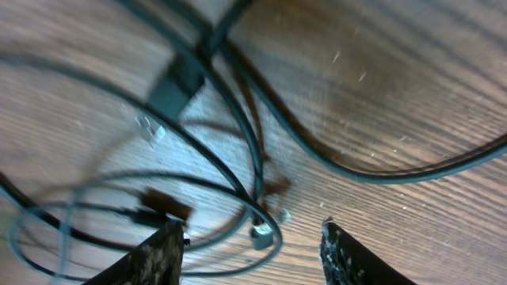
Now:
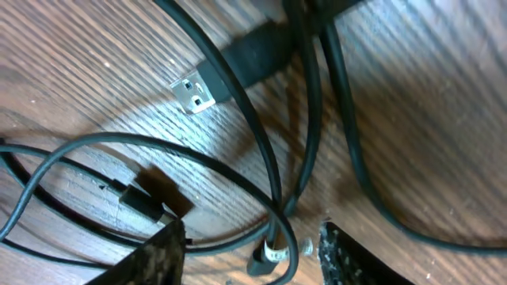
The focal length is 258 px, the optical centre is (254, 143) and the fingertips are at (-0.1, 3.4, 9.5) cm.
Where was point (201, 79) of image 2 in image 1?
[145, 114]
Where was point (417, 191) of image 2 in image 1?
[358, 143]
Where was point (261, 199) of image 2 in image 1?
[229, 192]
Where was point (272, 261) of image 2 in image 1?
[264, 234]
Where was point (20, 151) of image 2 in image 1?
[48, 206]
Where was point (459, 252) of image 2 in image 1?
[419, 180]
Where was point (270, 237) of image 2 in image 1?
[252, 217]
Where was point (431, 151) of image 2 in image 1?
[352, 109]
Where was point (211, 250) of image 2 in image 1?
[219, 239]
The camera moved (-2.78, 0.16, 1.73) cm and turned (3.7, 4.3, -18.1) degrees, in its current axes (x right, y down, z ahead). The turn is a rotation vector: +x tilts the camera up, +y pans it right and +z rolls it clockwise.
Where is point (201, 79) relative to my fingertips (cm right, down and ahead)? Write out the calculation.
In image 1: (145, 114)
Lens distortion: small
With the camera's turn undone = (145, 114) rotated by (-3.7, -4.3, 18.1) degrees = (135, 94)
Disparity in x = 135 − 201 = -66 px
Pixels from centre = 135 − 254 = -119 px
Depth = (focal length × move right − pixels from centre × move ahead) ÷ disparity = (258 × (-2.78) − (-119) × 1.73) ÷ (-66) = (-717.24 − (-205.87)) ÷ (-66) = -511.37 ÷ (-66) = 7.7 cm
Right of the camera = (x − centre x) × depth ÷ focal length = (201 − 254) × 7.7 ÷ 258 = -1.6 cm
Down from the camera = (y − centre y) × depth ÷ focal length = (79 − 143) × 7.7 ÷ 258 = -1.9 cm
From the fingertips = (right, down, depth) − fingertips = (-1.6, -1.9, 7.7) − (-0.1, 3.4, 9.5) = (-1.5, -5.3, -1.8) cm
Would the fingertips close on that exact spot? no
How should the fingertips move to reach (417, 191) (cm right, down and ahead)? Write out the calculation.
In image 1: (358, 143)
Lens distortion: small
With the camera's turn undone = (358, 143) rotated by (-3.7, -4.3, 18.1) degrees = (329, 188)
Disparity in x = 329 − 417 = -88 px
Pixels from centre = 329 − 254 = 75 px
Depth = (focal length × move right − pixels from centre × move ahead) ÷ disparity = (258 × (-2.78) − 75 × 1.73) ÷ (-88) = (-717.24 − 129.75) ÷ (-88) = -846.99 ÷ (-88) = 9.6 cm
Right of the camera = (x − centre x) × depth ÷ focal length = (417 − 254) × 9.6 ÷ 258 = 6.1 cm
Down from the camera = (y − centre y) × depth ÷ focal length = (191 − 143) × 9.6 ÷ 258 = 1.8 cm
From the fingertips = (right, down, depth) − fingertips = (6.1, 1.8, 9.6) − (-0.1, 3.4, 9.5) = (6.2, -1.6, 0.1) cm
Would the fingertips close on that exact spot? no
